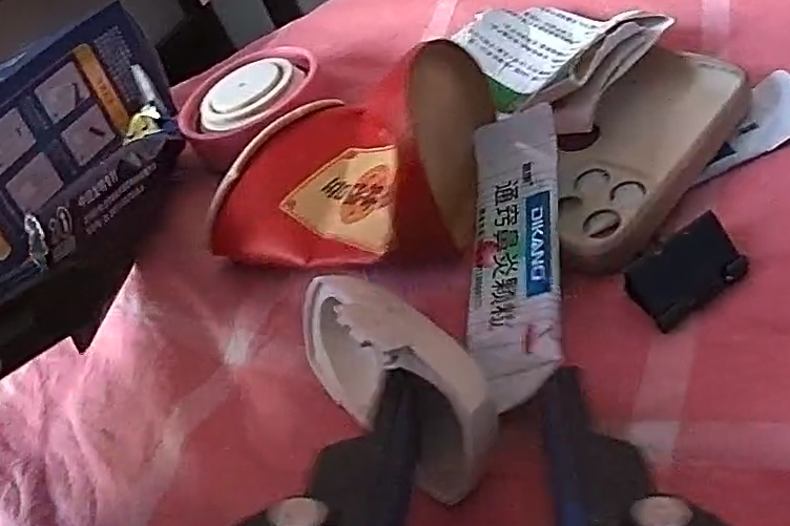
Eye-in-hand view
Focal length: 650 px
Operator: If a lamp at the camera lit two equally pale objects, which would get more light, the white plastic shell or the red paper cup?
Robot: The white plastic shell.
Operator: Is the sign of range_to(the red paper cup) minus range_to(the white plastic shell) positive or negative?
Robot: Positive.
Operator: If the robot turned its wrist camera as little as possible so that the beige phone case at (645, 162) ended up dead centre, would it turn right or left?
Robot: Right.
